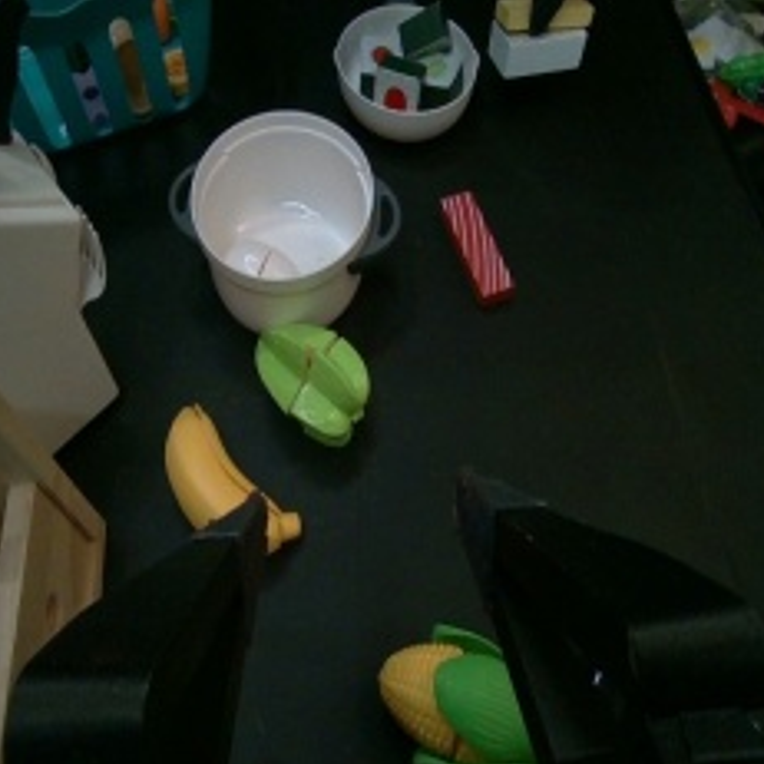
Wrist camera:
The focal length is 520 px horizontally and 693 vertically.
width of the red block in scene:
2.8 cm
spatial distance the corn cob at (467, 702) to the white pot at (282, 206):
29.5 cm
